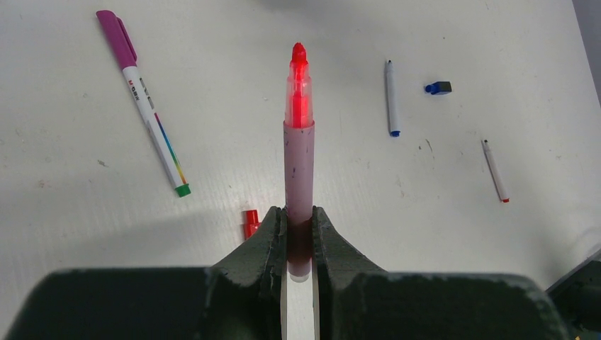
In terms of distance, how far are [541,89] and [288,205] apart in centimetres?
55.6

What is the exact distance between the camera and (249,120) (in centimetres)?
26.0

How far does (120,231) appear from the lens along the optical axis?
208 mm

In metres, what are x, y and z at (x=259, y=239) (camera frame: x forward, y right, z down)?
(0.098, -0.014, 0.021)

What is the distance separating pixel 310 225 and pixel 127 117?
0.170 m

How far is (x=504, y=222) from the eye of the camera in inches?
15.82

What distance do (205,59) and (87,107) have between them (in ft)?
0.303

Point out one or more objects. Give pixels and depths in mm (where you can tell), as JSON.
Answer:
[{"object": "pale red-pink pen", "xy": [300, 152], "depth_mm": 111}, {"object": "stubby red cap", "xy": [250, 223]}, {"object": "white-barrelled pen", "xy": [152, 112], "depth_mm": 219}, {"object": "blue cap", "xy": [439, 88], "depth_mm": 359}]

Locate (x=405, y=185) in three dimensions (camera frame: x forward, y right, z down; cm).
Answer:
(33.0, 10.9, 1.4)

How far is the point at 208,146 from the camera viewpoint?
0.795 feet

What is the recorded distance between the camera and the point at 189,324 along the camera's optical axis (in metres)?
0.032

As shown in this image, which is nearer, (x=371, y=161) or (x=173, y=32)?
(x=173, y=32)

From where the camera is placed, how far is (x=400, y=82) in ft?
1.137

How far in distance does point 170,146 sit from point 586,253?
63.0cm

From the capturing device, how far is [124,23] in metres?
0.226

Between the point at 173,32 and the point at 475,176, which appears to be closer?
the point at 173,32

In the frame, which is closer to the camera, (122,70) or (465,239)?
(122,70)

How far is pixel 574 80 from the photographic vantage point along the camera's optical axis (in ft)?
1.795
